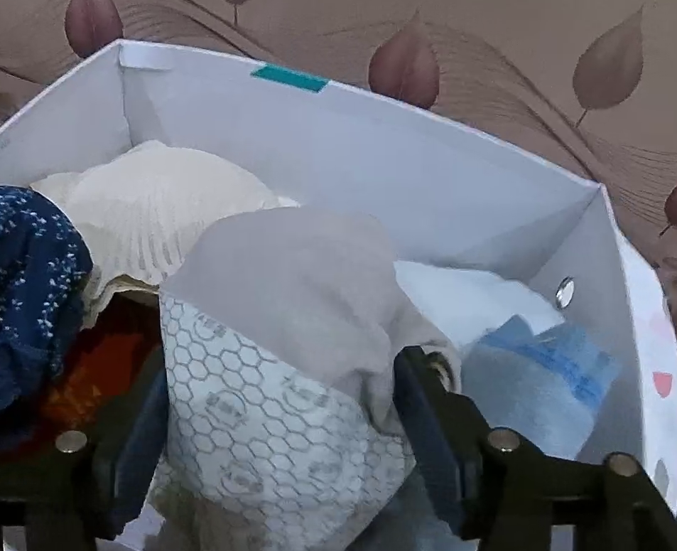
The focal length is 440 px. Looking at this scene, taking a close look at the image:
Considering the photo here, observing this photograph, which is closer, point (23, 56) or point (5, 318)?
point (5, 318)

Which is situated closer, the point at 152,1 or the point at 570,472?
the point at 570,472

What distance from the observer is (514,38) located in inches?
10.31

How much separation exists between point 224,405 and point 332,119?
170 mm

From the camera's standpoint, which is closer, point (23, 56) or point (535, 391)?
point (535, 391)

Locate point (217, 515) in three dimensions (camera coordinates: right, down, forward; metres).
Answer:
(-0.029, 0.063, 0.098)

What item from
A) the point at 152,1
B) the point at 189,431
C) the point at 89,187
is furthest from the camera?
the point at 152,1

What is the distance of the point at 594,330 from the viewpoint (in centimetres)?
18.6

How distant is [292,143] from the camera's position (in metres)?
0.238

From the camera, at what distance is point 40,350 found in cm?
11.8

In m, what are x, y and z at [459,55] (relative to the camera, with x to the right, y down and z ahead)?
(0.094, -0.161, 0.289)

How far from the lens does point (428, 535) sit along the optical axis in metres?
0.110

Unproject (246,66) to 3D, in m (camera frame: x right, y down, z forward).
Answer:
(-0.046, -0.109, 0.208)

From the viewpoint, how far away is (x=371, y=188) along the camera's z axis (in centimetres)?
25.0

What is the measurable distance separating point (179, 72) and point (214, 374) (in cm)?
19.2

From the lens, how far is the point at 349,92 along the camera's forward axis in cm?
20.8

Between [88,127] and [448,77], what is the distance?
258 mm

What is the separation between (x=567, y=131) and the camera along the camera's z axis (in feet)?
1.031

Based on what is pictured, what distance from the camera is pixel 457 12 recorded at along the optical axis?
259 mm

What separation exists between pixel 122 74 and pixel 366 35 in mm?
181

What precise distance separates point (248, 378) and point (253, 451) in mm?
18

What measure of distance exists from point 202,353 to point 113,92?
0.204 m

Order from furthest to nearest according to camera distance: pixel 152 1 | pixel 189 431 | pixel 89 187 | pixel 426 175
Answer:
pixel 152 1 → pixel 426 175 → pixel 89 187 → pixel 189 431
